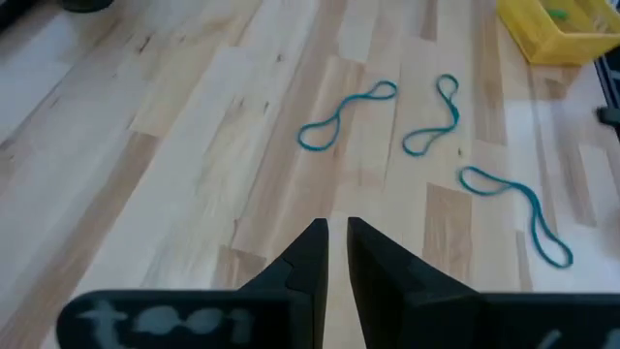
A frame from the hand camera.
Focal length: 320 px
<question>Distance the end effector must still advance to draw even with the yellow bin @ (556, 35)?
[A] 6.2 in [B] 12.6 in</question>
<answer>B</answer>
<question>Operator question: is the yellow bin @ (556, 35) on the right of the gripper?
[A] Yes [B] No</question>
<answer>A</answer>
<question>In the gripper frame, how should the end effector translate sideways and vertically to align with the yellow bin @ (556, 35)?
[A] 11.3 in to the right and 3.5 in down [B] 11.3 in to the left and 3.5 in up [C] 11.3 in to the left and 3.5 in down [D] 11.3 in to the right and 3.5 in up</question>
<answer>D</answer>
